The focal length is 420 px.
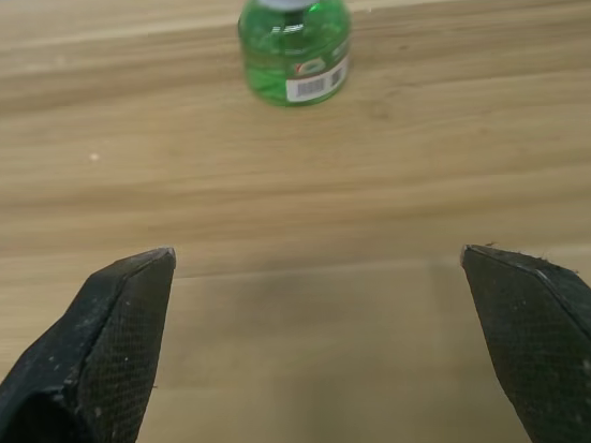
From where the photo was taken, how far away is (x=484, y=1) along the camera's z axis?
0.22 m

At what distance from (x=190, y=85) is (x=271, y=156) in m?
0.06

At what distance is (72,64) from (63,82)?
0.041 feet

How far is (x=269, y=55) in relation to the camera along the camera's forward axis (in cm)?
16.9

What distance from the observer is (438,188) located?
16.3 centimetres

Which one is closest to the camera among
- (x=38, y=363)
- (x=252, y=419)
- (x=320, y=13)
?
(x=38, y=363)

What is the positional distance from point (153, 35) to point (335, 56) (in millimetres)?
111

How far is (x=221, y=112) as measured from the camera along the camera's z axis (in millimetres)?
194

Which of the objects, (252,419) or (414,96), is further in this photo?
(414,96)

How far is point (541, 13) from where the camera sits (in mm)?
213

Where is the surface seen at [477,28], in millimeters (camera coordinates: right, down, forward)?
(91, -96, 213)

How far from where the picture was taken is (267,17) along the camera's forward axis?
0.536 ft

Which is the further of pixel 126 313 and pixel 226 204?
pixel 226 204

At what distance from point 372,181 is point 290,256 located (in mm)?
46

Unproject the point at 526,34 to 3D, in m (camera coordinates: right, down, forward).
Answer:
(0.112, -0.090, 0.207)

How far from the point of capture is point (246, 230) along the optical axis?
0.16m

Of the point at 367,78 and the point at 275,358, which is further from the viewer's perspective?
the point at 367,78

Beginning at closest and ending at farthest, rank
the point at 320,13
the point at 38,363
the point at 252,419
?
the point at 38,363 < the point at 252,419 < the point at 320,13

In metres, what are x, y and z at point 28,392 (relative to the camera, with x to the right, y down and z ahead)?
(-0.036, 0.023, 0.055)

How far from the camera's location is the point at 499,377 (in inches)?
3.44

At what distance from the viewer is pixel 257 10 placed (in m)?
0.17

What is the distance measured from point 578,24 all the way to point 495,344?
0.19 metres

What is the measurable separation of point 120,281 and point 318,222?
0.311 ft
